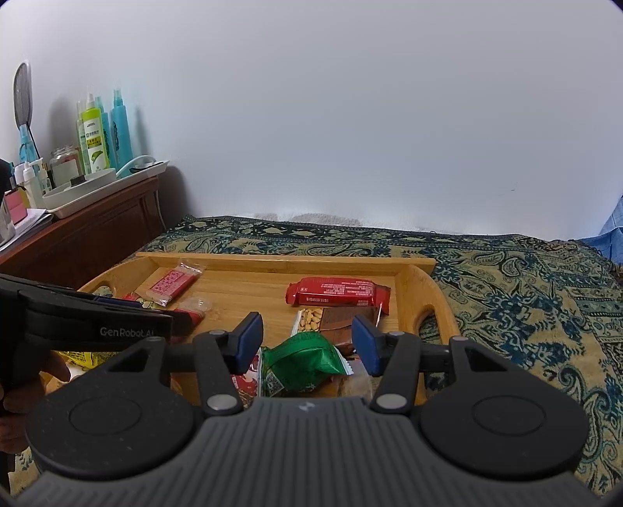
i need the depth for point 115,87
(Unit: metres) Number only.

0.545

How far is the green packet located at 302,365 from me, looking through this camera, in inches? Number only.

6.7

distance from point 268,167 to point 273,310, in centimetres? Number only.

34.9

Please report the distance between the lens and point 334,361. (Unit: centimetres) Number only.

16.7

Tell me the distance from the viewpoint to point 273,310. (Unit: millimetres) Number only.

263

